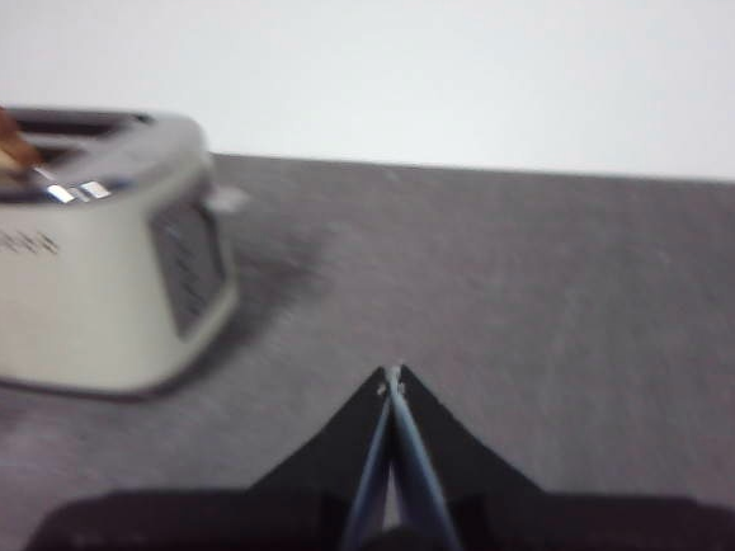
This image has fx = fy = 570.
Q: Is the point at (x=12, y=67) in excess of 600 millimeters from the lens?
[A] Yes [B] No
A: [A]
Q: Is the point at (x=234, y=235) in excess of 320 millimeters from the lens?
[A] Yes [B] No
A: [A]
Q: Is the toaster at (x=97, y=274) in excess of 300 millimeters from the lens?
[A] Yes [B] No
A: [A]
